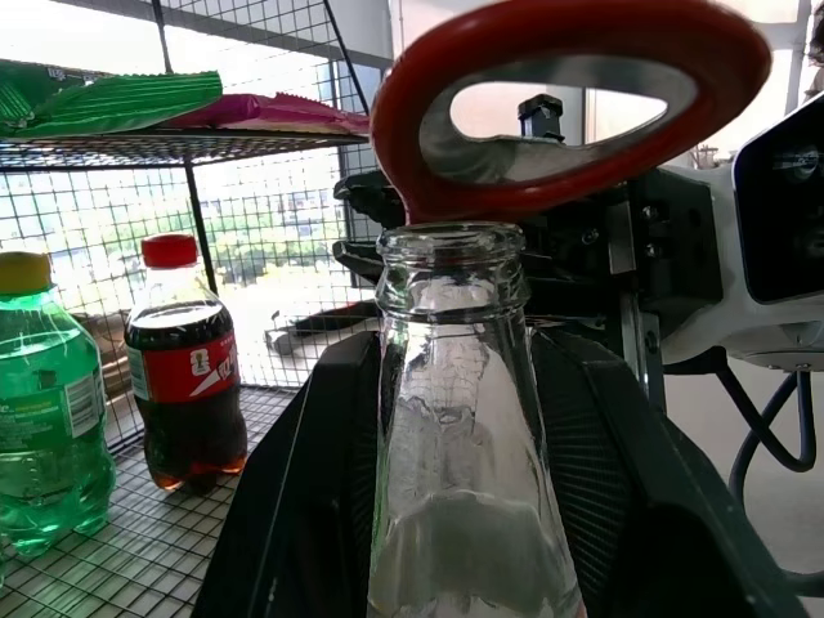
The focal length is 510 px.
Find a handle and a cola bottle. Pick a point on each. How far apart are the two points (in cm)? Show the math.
Handle: pixel (690, 54), depth ≈ 5.9 cm
Cola bottle: pixel (182, 348), depth ≈ 28.9 cm
Gap across the image ≈ 17.1 cm
Depth gap = 28.9 - 5.9 = 23.0 cm
Distance = √(gap across the image² + depth gap²) = √(17.1² + 23.0²) = 28.7 cm
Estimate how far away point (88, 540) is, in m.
0.280
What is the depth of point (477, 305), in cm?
8.8
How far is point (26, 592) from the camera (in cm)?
24.5
